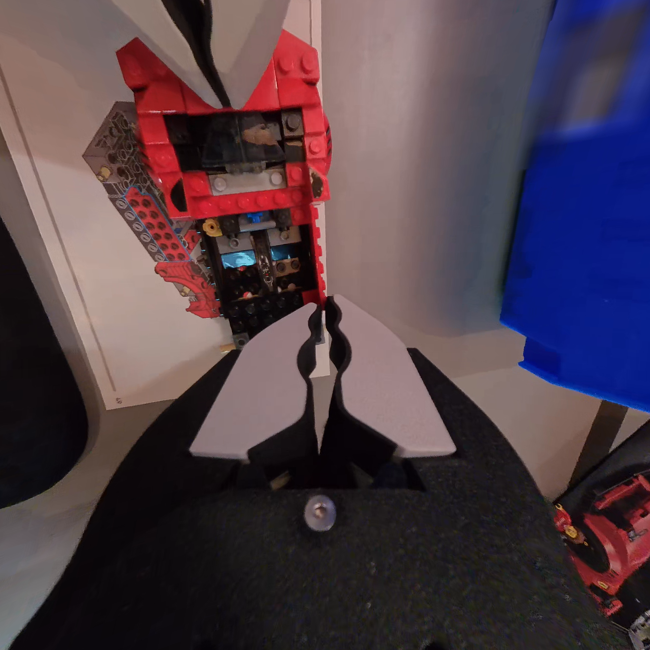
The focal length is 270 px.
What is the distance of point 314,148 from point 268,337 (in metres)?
0.08

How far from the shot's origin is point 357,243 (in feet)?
0.52

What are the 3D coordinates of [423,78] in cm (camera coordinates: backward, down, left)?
(-13.7, -12.4, -4.9)

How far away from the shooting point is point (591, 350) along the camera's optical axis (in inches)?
5.30

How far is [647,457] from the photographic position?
29.4cm

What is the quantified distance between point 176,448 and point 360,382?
50mm

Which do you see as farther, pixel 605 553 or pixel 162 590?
pixel 605 553

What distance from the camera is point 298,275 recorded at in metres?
0.15

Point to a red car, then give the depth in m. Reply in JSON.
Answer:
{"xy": [605, 534], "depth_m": 0.277}

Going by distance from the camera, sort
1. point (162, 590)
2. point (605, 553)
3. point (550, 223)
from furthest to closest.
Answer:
point (605, 553) > point (550, 223) > point (162, 590)

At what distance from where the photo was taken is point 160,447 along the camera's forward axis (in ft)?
0.21

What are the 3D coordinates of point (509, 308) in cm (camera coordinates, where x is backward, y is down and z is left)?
(-18.3, -1.1, -12.4)

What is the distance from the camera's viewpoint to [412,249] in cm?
16.8

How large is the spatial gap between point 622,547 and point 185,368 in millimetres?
431

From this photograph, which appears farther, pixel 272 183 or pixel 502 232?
pixel 502 232

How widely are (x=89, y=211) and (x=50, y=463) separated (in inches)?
5.01

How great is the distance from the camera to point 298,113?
0.10 metres

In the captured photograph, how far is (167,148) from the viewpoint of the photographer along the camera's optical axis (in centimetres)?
9.8
